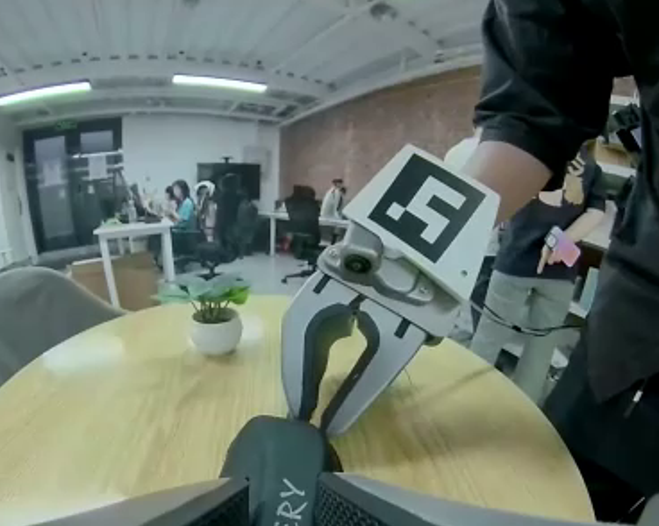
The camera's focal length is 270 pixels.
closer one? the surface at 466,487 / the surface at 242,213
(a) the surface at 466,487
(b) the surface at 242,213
a
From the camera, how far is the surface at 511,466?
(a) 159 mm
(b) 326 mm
a
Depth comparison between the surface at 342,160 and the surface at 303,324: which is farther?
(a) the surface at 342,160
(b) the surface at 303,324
a
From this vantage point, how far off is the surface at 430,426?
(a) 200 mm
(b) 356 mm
a
